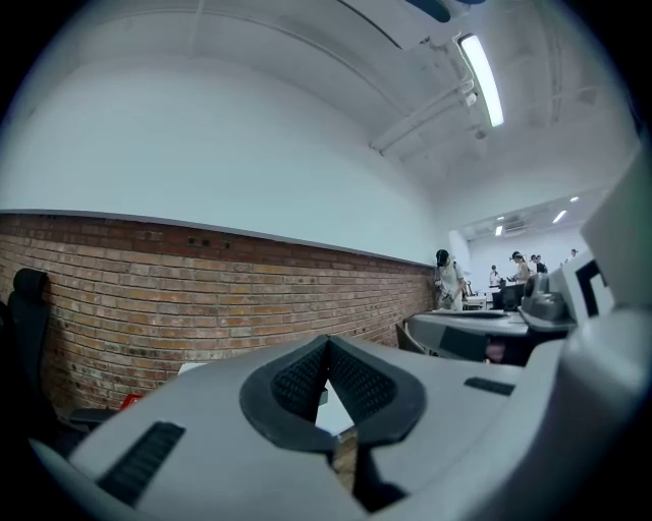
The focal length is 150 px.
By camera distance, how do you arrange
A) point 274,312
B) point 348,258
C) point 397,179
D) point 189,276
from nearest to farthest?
1. point 189,276
2. point 274,312
3. point 348,258
4. point 397,179

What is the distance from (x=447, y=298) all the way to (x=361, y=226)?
83.44 inches

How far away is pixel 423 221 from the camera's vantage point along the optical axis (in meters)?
2.139

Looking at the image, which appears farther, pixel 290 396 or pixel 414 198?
pixel 414 198

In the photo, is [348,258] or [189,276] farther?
[348,258]

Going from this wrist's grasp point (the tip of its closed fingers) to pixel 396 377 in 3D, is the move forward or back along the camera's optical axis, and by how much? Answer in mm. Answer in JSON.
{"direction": "back", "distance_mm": 57}

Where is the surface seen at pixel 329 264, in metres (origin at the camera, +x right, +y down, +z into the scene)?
(0.020, 0.026, 1.128)

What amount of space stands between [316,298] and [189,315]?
2.436ft

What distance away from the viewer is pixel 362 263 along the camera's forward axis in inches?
52.49

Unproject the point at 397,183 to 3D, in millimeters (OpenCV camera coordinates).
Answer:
(941, -1022, 1810)

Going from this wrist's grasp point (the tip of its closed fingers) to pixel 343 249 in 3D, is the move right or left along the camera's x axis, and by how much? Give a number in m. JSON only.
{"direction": "right", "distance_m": 0.114}

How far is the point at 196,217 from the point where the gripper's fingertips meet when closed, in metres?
0.783

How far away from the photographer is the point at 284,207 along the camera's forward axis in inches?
32.31

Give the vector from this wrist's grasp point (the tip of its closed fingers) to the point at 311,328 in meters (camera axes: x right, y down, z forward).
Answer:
(-0.110, 0.392, 0.848)

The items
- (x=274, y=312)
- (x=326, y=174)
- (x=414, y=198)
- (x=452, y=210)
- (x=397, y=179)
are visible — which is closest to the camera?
(x=274, y=312)

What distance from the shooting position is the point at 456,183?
2446 mm

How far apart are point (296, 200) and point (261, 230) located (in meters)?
0.290

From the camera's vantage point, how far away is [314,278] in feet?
3.394

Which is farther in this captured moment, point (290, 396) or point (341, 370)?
point (341, 370)

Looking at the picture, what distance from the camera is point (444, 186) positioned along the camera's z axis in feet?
8.647

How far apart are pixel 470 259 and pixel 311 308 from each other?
465.9 centimetres

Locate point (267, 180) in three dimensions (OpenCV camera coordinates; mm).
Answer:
(-331, -448, 771)

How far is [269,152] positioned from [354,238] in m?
0.809

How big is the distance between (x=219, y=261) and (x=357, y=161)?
1.427 m

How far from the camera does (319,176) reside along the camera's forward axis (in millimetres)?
1001

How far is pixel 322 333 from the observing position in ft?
3.273

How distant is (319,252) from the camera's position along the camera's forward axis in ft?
3.576
